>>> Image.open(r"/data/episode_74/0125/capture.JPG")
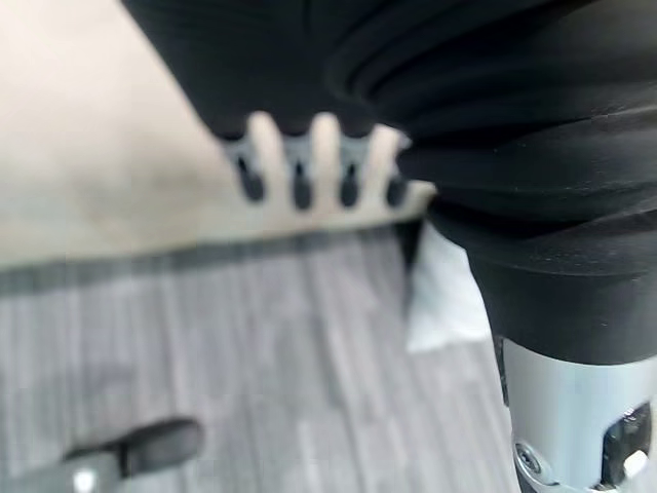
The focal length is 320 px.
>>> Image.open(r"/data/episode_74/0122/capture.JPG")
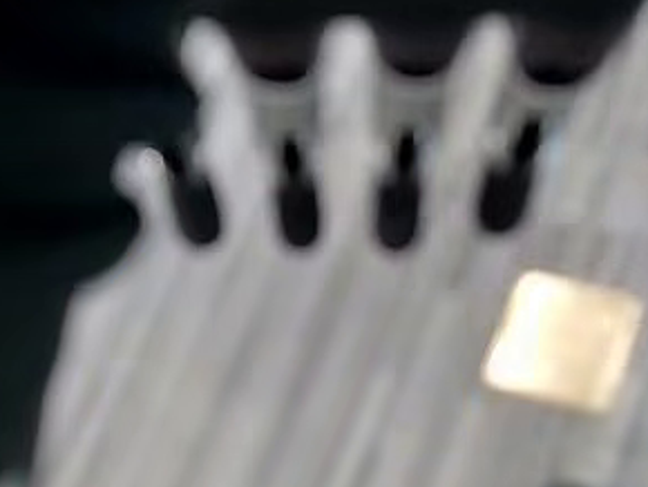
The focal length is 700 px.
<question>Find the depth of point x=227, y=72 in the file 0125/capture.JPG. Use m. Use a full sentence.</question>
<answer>The camera is separated from point x=227, y=72 in the file 0125/capture.JPG by 0.088 meters.</answer>
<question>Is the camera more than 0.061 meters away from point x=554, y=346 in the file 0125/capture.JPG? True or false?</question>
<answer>True.</answer>
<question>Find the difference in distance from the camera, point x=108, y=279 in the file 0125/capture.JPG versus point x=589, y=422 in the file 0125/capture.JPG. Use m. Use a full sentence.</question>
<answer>Point x=108, y=279 in the file 0125/capture.JPG sits deeper in the scene than point x=589, y=422 in the file 0125/capture.JPG, by 0.496 meters.</answer>
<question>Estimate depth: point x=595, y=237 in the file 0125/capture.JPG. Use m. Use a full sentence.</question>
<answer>The distance from the camera to point x=595, y=237 in the file 0125/capture.JPG is 0.067 meters.</answer>
